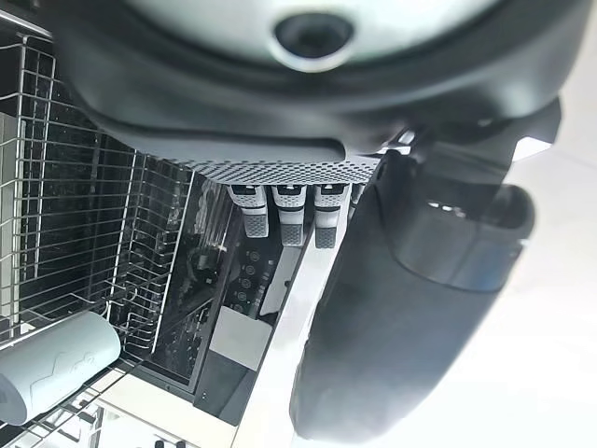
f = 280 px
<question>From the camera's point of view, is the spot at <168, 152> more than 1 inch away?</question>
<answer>Yes</answer>
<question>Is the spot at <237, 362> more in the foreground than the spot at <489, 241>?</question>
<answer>No</answer>
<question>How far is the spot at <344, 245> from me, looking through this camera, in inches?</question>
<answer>2.6 inches</answer>
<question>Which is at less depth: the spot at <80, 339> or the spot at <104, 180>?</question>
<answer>The spot at <80, 339></answer>
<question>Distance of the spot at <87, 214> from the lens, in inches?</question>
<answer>15.7 inches</answer>
